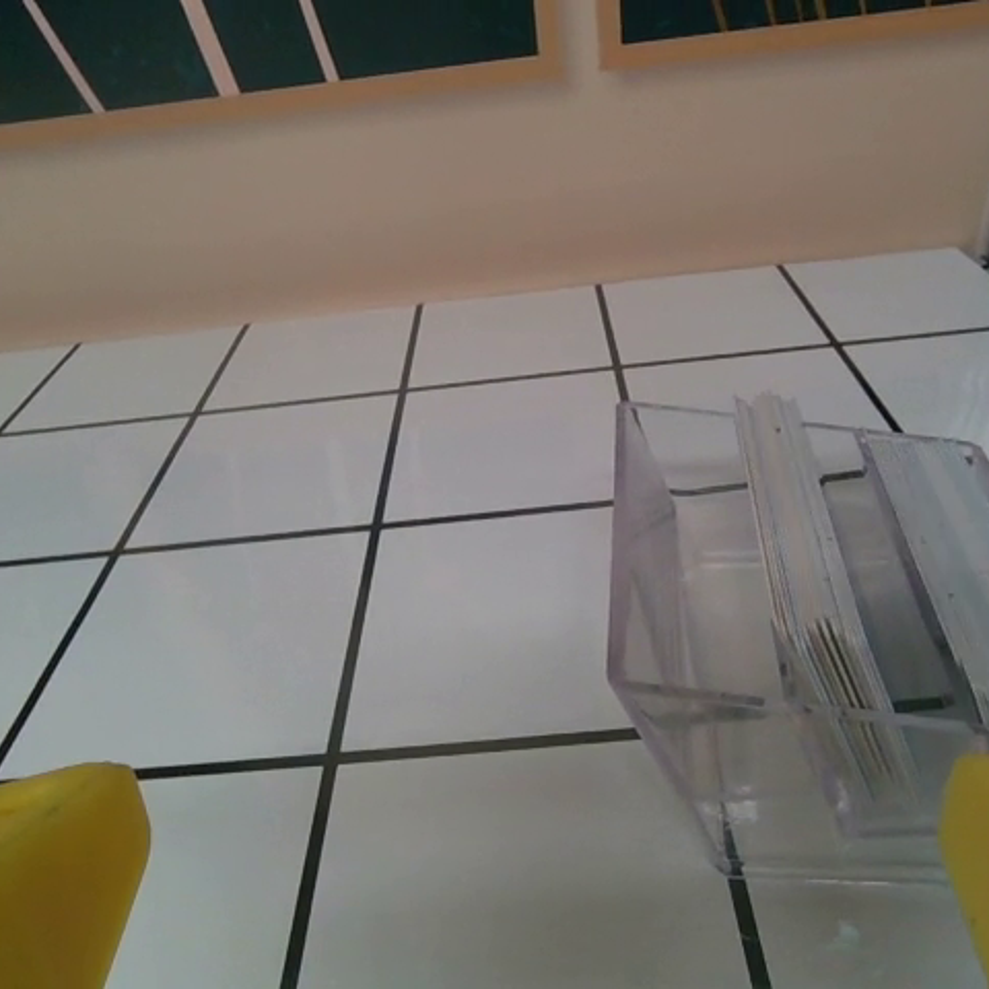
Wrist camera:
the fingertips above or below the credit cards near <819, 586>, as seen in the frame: below
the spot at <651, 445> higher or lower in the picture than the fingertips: higher
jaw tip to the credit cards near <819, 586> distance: 9.4 centimetres
